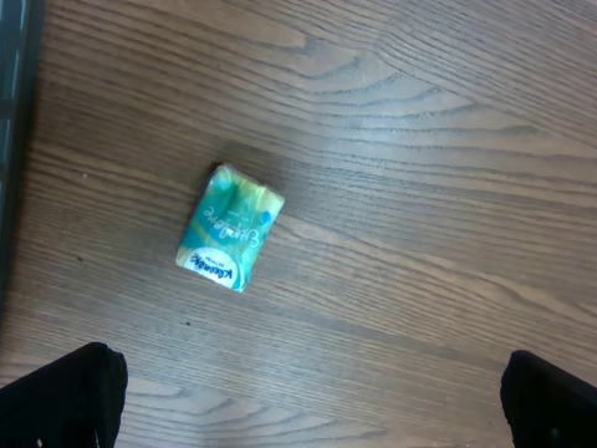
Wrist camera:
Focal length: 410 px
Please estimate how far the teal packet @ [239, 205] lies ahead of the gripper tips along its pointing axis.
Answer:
Around 6.7 in forward.
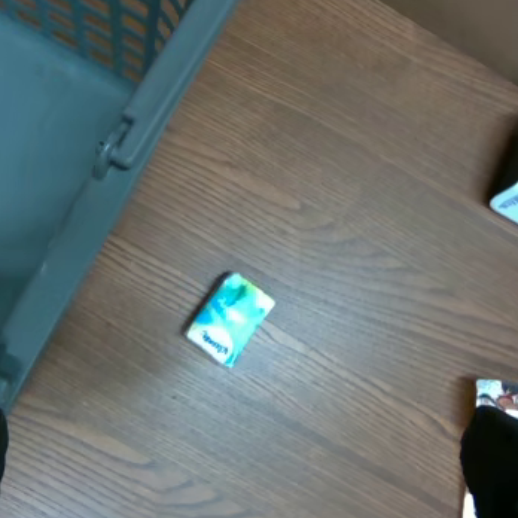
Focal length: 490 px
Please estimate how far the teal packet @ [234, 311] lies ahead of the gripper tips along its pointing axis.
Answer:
Around 11.7 in forward.
